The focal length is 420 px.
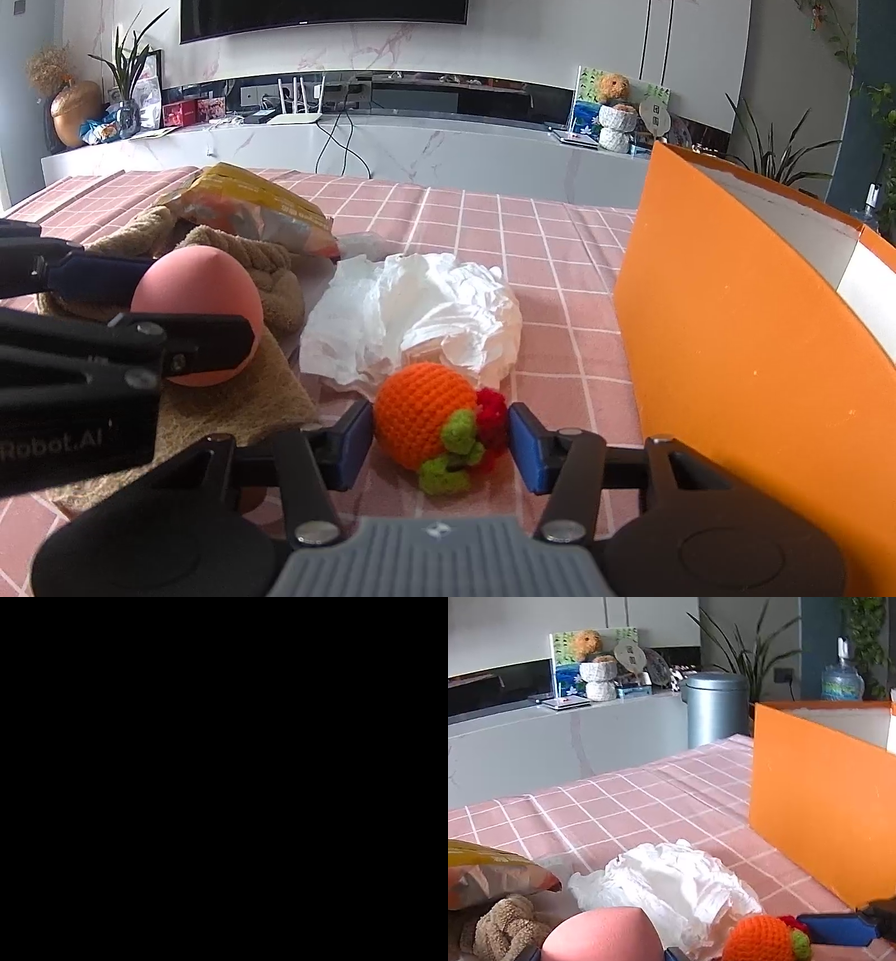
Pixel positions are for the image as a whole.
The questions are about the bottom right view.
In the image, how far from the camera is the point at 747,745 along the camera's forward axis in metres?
0.64

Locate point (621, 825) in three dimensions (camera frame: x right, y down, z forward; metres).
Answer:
(-0.049, 0.045, 0.400)

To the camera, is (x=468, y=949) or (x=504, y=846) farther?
(x=504, y=846)

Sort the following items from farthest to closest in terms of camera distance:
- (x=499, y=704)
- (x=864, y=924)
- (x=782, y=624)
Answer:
1. (x=782, y=624)
2. (x=499, y=704)
3. (x=864, y=924)

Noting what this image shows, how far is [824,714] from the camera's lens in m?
0.38

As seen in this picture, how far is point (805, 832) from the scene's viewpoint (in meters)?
0.31

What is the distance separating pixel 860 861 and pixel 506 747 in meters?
1.33

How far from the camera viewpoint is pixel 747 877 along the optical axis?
0.31 metres

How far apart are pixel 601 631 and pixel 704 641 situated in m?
0.55

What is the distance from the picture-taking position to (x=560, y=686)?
1.66m

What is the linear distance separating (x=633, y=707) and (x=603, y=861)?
132.3 cm

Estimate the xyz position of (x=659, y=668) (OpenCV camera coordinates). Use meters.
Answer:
(-0.044, -0.498, 1.822)

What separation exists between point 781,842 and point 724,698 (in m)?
1.28

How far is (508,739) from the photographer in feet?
4.50

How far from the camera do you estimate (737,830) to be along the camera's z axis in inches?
15.12

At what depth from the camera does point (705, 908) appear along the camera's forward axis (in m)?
0.23

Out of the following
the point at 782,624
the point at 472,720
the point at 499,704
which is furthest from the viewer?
the point at 782,624

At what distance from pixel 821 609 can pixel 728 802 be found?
93.83 inches

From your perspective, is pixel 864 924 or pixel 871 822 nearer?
pixel 864 924

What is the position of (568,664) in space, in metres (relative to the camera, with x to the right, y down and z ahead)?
(-0.407, -0.484, 1.637)

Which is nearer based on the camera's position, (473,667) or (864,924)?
(864,924)

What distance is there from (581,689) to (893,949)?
5.332 feet

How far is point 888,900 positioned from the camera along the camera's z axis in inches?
7.33
